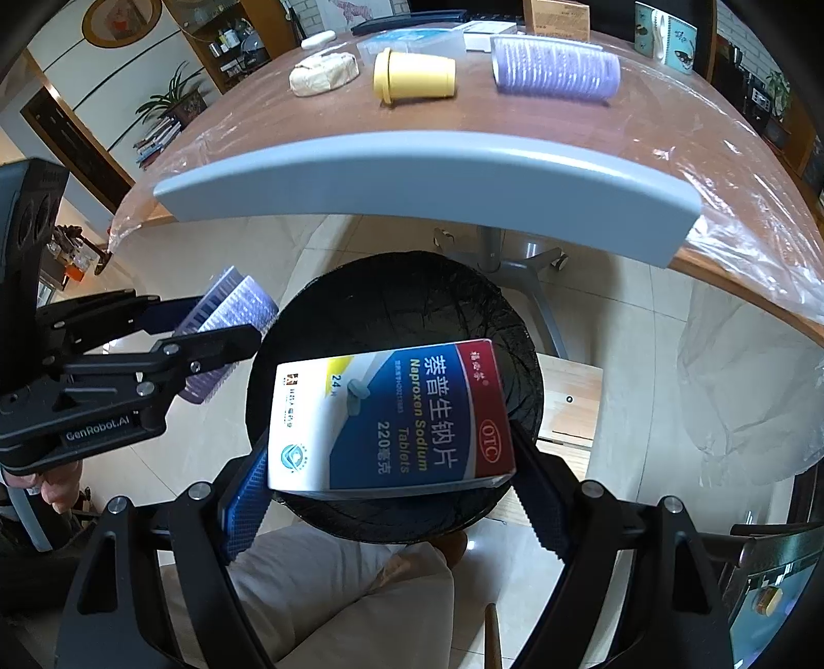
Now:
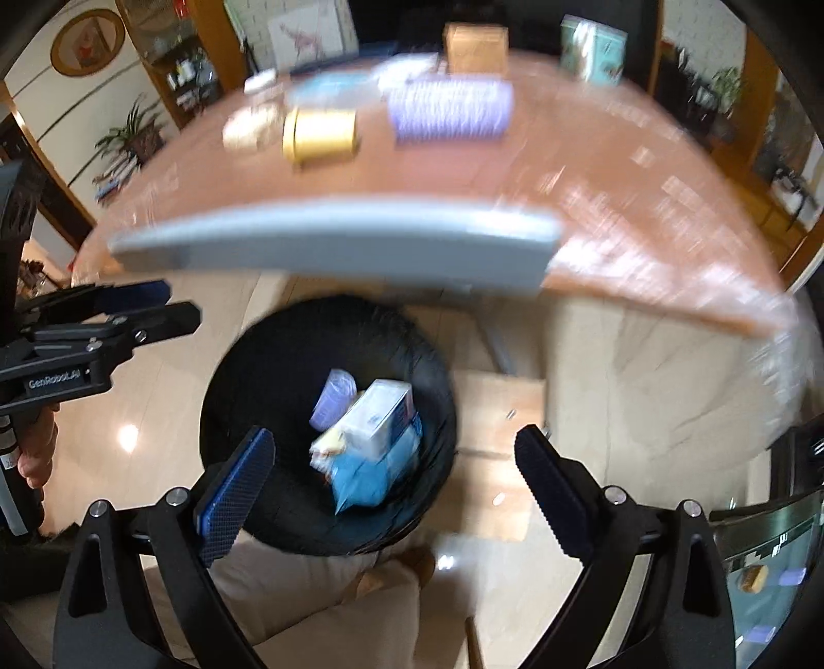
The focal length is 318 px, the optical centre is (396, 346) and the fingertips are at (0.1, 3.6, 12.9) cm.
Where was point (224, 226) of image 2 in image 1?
[305, 152]
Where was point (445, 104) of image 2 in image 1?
[555, 55]
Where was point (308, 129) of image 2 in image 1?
[403, 65]
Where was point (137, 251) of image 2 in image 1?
[192, 187]
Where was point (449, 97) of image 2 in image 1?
[560, 49]
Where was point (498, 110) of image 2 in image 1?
[610, 69]
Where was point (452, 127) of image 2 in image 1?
[562, 81]
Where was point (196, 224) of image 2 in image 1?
[269, 152]
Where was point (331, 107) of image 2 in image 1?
[416, 54]
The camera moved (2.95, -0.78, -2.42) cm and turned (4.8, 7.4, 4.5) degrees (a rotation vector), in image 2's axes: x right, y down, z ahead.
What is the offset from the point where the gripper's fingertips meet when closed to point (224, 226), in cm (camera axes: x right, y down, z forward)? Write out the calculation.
Match in image 1: (305, 152)
Lens distortion: too large to triangulate
Estimated depth ≈ 13.5 cm
Right of the camera ≈ -8.7 cm
Down from the camera ≈ -6.0 cm
Offset = (right, down, depth) - fingertips = (-8.7, -6.0, 13.5) - (0.1, 3.6, 12.9) = (-8.8, -9.6, 0.6) cm
Would closing now pinch that exact spot? no
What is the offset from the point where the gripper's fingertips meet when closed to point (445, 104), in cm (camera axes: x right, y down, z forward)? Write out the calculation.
Match in image 1: (555, 55)
Lens distortion: too large to triangulate
Estimated depth ≈ 14.2 cm
Right of the camera ≈ 2.9 cm
Down from the camera ≈ -14.0 cm
Offset = (right, down, depth) - fingertips = (2.9, -14.0, 14.2) - (0.1, 3.6, 12.9) = (2.8, -17.6, 1.3) cm
Would closing now pinch that exact spot? no
